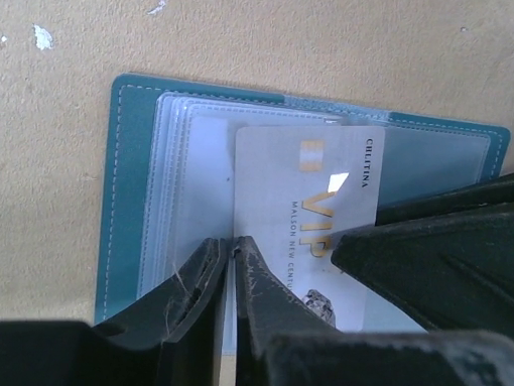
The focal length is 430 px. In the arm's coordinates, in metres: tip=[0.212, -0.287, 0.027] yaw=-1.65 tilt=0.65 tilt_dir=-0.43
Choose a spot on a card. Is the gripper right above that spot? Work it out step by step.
Card: pixel (306, 168)
Where the gripper would land: (220, 230)
Offset right in the picture ~ 0.030 m
Offset up in the picture ~ 0.024 m
Picture right, in the arm's axes = (cos(yaw), sin(yaw)) = (cos(-1.65), sin(-1.65)) = (-0.079, -0.997)
Picture up, in the arm's axes = (-sin(yaw), cos(yaw)) = (0.997, -0.079)
Move = offset right * picture right + offset up * picture up = 0.030 * (-0.079, -0.997) + 0.024 * (0.997, -0.079) = (0.022, -0.032) m
Goal = tip + move = (0.212, -0.287) + (0.022, -0.032) = (0.234, -0.319) m
Distance to move = sqrt(0.022**2 + (-0.032)**2) = 0.039 m
Lined up (within 0.02 m)? 0.039 >= 0.02, so no
